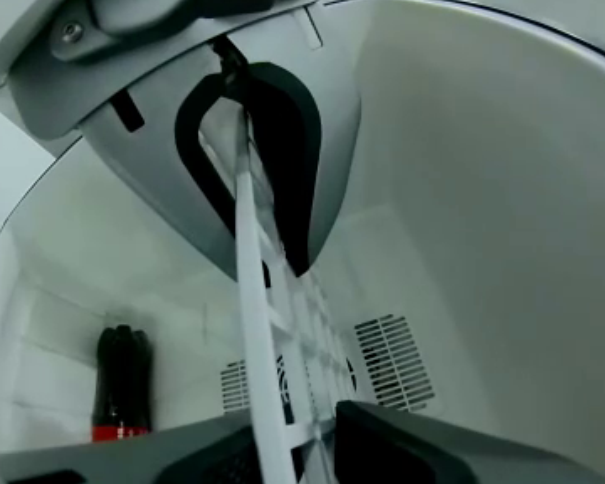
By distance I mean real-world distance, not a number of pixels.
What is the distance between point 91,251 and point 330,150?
299 mm

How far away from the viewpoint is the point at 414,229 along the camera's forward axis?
242 millimetres

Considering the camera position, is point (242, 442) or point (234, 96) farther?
point (234, 96)

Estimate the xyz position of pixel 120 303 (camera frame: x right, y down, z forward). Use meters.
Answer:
(-0.250, 0.076, 0.301)

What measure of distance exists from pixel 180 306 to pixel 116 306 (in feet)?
0.305

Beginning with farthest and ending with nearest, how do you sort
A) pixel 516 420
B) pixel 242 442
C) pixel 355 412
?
pixel 516 420 → pixel 355 412 → pixel 242 442

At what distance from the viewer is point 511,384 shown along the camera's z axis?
12.2 cm

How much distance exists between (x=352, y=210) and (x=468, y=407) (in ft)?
0.761

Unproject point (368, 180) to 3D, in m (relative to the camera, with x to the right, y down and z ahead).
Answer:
(0.070, -0.067, 0.265)

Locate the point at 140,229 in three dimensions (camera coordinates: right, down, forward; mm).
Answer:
(-175, -18, 254)

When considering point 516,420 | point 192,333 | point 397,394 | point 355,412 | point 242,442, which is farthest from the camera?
point 192,333

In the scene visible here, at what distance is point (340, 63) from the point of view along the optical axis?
0.287 ft

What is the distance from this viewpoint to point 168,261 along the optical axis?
0.985 feet

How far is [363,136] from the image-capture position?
0.742ft

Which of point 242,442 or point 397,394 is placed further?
point 397,394

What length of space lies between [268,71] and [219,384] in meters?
0.265

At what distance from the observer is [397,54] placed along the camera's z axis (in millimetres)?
149

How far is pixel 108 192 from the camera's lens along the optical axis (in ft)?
0.700

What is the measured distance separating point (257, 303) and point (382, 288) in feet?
0.597

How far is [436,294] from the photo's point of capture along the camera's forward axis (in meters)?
0.213

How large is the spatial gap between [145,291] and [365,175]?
32.0cm

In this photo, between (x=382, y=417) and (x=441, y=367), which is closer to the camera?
(x=382, y=417)

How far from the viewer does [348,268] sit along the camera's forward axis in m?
0.264
